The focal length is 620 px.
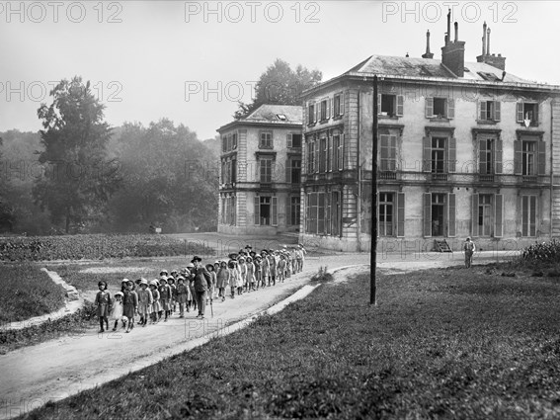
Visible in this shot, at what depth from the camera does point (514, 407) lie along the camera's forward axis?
7.93 meters

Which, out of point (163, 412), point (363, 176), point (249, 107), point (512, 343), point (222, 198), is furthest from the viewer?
point (249, 107)

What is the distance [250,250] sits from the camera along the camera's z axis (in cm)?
2542

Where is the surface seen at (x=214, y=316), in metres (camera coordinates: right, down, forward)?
(-1.87, 3.06, 17.75)

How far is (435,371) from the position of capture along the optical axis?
10.1 m

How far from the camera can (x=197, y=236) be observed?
5627cm

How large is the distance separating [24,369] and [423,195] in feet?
101

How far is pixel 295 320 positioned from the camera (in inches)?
613

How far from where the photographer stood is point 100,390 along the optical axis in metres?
9.78

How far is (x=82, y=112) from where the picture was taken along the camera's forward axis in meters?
50.0

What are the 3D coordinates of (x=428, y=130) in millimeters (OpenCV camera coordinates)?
(9307, -4964, 38822)

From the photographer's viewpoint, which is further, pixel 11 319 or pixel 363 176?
pixel 363 176

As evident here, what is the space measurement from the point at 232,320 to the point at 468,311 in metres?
6.28

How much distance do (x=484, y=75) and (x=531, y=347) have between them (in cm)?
3398

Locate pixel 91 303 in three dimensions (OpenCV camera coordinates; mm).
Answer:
(-5663, 2817, 18576)

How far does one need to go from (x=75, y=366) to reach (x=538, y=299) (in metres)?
12.9

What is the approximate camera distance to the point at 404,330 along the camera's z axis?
13798 millimetres

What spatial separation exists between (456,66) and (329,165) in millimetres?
10780

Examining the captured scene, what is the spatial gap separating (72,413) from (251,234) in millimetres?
45967

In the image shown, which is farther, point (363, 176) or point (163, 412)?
point (363, 176)

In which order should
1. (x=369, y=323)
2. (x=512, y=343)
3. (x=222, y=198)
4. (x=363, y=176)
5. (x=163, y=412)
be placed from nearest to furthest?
(x=163, y=412), (x=512, y=343), (x=369, y=323), (x=363, y=176), (x=222, y=198)

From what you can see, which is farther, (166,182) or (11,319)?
(166,182)

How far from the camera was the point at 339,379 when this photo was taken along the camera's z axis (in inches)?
379
